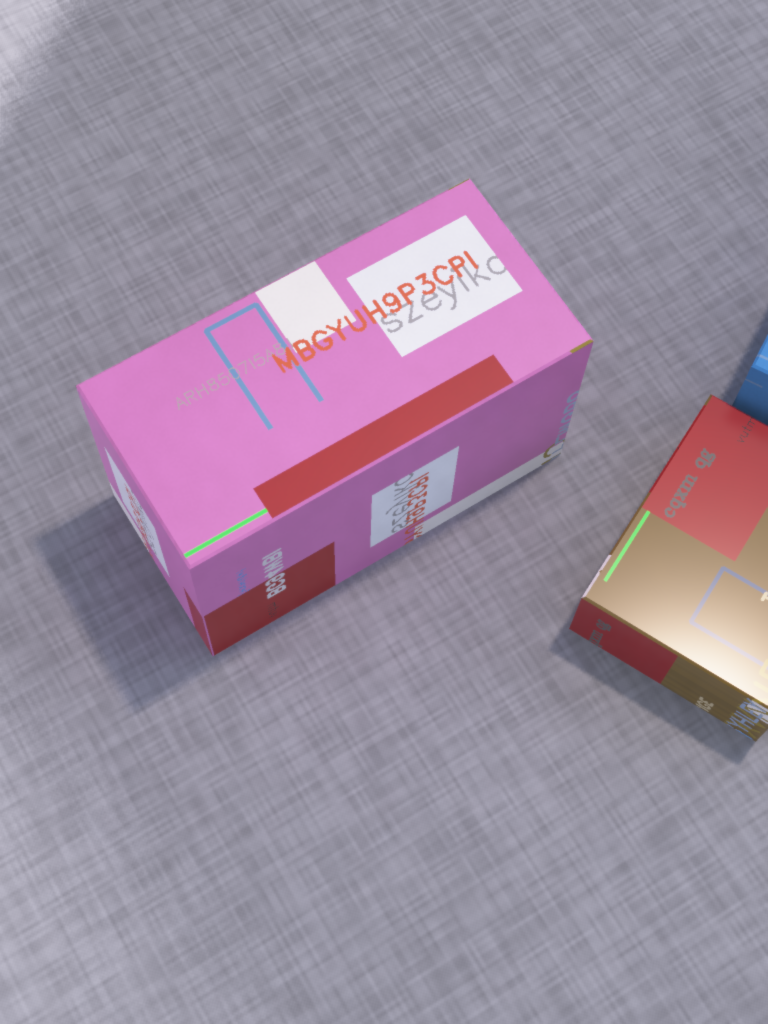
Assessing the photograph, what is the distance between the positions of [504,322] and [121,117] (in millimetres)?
200

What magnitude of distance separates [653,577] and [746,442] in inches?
2.20

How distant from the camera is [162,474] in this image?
0.440 m

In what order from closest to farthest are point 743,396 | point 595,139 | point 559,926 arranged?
1. point 559,926
2. point 743,396
3. point 595,139

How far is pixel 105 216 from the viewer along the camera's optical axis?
0.565 meters

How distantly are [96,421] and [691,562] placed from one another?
0.184 meters

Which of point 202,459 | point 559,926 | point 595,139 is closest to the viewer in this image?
point 202,459

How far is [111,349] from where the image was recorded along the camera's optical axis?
545 mm

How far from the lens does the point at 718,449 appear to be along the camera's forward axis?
500 mm

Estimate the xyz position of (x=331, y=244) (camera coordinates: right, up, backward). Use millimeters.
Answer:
(-19, 95, -563)

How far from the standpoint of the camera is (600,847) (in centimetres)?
48.3

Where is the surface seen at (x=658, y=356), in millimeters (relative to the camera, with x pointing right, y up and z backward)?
(95, 54, -548)

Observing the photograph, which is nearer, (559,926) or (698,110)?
(559,926)

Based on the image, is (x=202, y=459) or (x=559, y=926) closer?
(x=202, y=459)

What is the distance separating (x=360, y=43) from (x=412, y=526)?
20.3cm

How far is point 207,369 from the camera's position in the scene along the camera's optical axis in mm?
453

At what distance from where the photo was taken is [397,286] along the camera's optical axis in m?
0.464

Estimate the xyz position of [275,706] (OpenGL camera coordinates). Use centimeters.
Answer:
(-3.4, -6.1, -49.8)

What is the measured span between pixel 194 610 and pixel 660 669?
0.475 feet

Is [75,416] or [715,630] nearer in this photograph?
[715,630]

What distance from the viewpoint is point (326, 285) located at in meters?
0.464

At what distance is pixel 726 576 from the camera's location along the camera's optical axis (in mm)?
484

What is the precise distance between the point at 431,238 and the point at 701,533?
123mm
